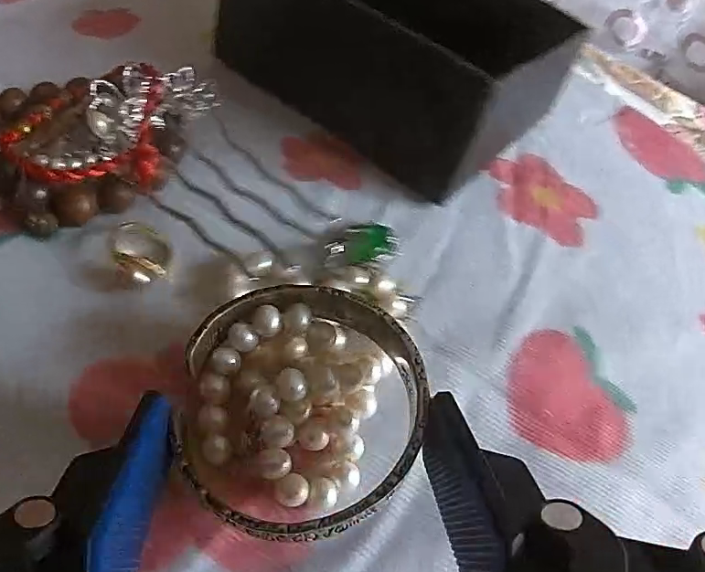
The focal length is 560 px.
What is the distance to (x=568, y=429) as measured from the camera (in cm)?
16.1

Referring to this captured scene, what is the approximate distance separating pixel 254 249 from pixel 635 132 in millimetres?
259

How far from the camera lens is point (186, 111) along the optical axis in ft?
0.651

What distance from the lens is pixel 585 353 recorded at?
0.601 feet

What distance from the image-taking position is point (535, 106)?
0.237 m

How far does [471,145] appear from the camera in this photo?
0.183m

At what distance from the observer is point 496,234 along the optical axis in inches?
8.23

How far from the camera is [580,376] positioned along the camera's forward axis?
0.176 m

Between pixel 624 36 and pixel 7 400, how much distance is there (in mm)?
2144

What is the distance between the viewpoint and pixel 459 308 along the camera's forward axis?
0.592 ft

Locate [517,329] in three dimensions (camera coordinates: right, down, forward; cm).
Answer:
(5.5, 1.5, 18.1)

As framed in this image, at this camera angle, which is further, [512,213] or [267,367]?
[512,213]

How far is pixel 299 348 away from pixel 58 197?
0.289ft

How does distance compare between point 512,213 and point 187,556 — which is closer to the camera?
point 187,556

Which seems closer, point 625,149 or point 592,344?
point 592,344

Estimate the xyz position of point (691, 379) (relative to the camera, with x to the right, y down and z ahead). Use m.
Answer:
(0.133, 0.037, 0.190)

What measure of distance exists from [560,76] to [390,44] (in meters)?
0.108
